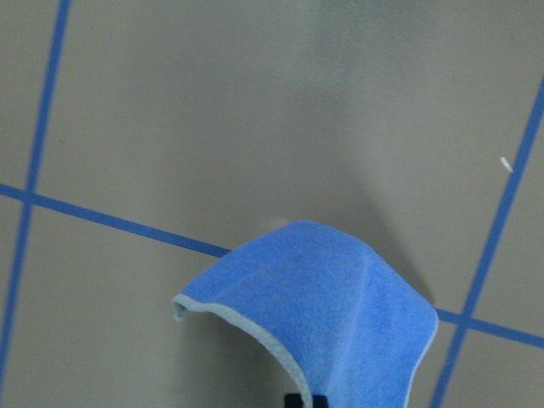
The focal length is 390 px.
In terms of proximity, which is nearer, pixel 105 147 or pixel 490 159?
pixel 490 159

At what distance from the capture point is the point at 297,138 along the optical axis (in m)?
0.34

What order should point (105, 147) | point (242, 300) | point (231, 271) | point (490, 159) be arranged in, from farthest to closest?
point (105, 147) → point (490, 159) → point (231, 271) → point (242, 300)

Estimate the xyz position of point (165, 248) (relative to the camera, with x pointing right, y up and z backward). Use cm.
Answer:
(-9.8, -4.2, -35.6)

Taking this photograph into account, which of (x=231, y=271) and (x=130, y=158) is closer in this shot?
(x=231, y=271)

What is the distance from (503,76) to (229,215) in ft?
0.83

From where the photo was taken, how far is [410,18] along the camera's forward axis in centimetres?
31.8

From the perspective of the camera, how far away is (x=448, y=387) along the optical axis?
13.97 inches

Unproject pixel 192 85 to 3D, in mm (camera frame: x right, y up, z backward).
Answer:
(-69, 100, -336)

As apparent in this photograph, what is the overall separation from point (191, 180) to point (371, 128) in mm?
162

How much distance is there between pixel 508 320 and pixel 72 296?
39.5cm

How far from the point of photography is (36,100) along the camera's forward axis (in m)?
0.35

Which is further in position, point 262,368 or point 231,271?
point 262,368

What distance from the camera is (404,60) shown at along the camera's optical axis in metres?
0.32

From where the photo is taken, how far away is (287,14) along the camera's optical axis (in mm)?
324

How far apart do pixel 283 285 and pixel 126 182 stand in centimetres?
20.4

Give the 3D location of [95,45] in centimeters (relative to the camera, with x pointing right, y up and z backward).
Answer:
(-15.3, 13.5, -33.8)

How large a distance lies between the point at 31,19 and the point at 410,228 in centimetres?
37.4

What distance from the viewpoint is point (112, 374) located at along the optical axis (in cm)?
37.6

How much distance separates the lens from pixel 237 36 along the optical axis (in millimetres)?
329

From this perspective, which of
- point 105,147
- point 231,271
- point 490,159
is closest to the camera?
point 231,271

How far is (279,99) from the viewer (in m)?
0.33

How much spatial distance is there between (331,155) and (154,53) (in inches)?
6.87
